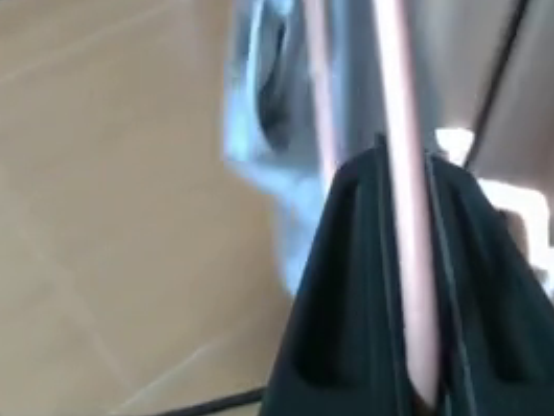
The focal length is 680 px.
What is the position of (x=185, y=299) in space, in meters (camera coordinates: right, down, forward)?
(-0.157, 0.161, 1.219)

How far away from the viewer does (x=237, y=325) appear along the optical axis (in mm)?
1183

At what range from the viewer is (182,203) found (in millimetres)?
1304

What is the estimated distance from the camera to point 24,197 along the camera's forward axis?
53.56 inches

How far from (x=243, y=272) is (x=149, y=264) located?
0.17 meters

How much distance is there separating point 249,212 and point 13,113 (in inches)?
22.02

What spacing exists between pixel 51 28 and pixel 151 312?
2.357 feet

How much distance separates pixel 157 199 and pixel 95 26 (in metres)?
0.47

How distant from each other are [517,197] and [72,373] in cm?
84.5

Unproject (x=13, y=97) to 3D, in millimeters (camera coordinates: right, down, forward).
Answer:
(-543, -231, 1479)

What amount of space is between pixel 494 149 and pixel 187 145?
58.8 centimetres

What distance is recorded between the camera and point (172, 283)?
123.5cm

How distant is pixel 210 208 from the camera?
1.29m

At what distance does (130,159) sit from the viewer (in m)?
1.36

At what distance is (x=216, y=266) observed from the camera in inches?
48.72

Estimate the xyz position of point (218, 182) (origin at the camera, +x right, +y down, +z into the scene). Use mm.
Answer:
(-107, -48, 1314)

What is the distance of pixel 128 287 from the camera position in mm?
1245

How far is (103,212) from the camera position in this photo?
1.32 metres
